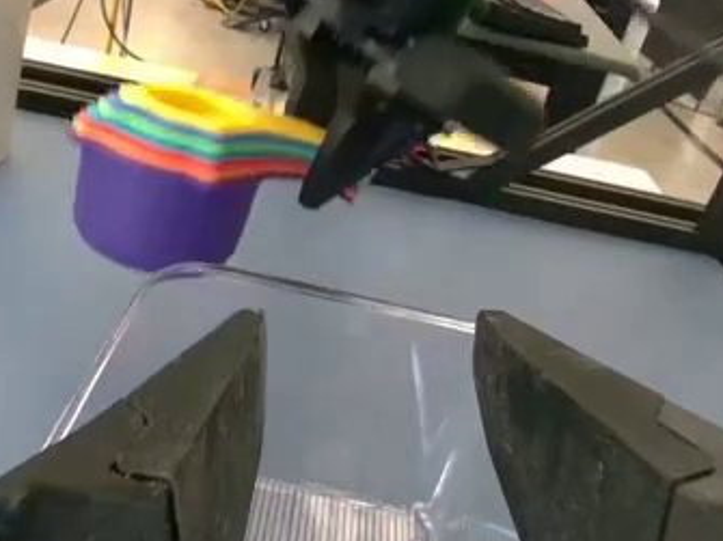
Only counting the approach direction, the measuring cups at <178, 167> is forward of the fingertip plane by 0.184m.
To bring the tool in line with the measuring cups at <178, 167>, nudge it left.
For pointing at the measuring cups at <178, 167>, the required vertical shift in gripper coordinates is down.
